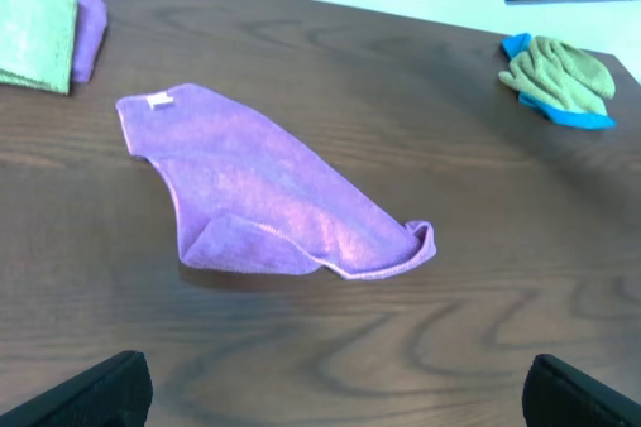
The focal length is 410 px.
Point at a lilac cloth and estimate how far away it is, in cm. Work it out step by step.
Position in the image: (274, 216)
Edges: (122, 123), (360, 278)
Span in pixels = √((360 − 122)² + (278 − 123)²) = 284 px
Real span ≈ 28.2 cm
Distance from the camera = focal length × real span / span in pixels = 410 × 28.2 / 284 = 40.7 cm
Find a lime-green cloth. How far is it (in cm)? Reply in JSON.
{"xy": [555, 73], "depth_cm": 68.7}
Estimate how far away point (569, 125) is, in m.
0.703
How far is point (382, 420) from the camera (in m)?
0.341
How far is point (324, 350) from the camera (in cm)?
35.7
